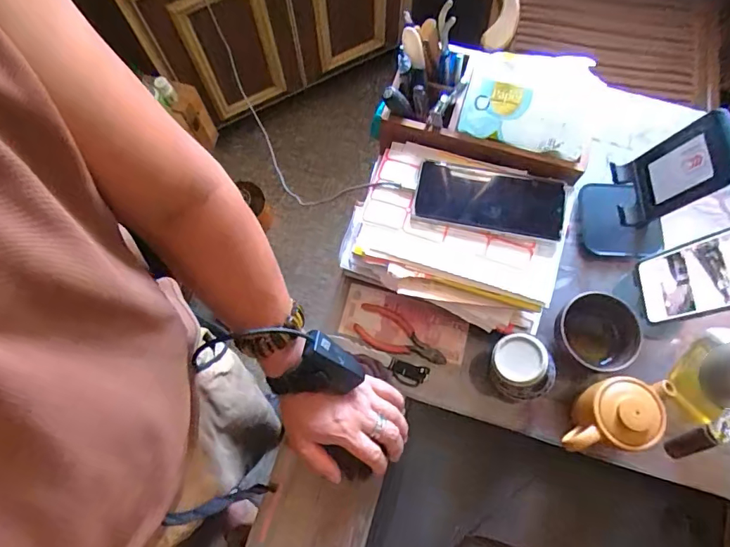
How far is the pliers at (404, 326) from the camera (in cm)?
57.4
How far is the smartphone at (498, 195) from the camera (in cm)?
53.4
